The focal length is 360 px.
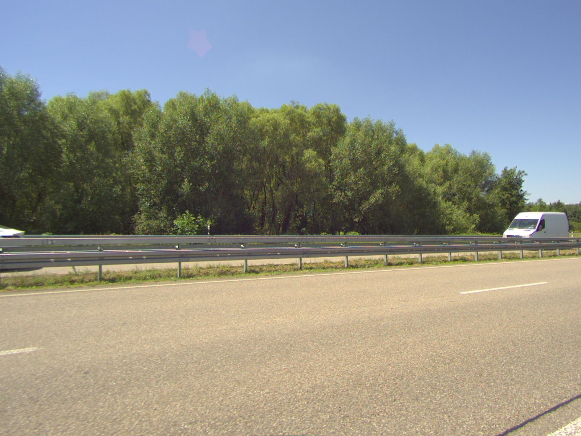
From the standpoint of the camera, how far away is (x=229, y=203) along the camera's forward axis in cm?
3331

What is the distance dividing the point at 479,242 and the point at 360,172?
18287mm

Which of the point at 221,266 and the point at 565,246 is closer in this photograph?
the point at 221,266

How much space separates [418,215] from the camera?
41397 millimetres

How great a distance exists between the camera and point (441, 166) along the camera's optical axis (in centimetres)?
5331

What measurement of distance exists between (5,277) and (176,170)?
20.7 m

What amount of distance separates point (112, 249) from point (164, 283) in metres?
2.24

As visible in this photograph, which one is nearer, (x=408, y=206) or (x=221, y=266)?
(x=221, y=266)

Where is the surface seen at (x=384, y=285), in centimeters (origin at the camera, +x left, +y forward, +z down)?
(-224, 859, 156)

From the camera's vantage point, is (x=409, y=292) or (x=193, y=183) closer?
(x=409, y=292)

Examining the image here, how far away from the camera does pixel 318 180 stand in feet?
113

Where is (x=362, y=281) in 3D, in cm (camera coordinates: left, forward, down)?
(-180, 902, 154)

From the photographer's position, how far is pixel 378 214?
120ft

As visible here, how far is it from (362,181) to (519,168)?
39553mm

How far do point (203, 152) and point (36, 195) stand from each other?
41.0 ft

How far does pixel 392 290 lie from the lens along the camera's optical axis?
7821mm

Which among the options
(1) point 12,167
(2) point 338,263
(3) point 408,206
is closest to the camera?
(2) point 338,263

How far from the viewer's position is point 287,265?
468 inches

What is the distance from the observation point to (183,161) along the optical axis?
91.8 feet

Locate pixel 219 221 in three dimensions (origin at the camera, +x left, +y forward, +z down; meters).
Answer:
(6.36, 31.69, 0.29)

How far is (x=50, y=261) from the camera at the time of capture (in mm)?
8102

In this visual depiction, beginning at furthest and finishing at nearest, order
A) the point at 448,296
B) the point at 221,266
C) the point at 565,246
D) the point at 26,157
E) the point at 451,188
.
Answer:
the point at 451,188 > the point at 26,157 > the point at 565,246 > the point at 221,266 > the point at 448,296

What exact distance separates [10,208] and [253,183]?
20.1 m
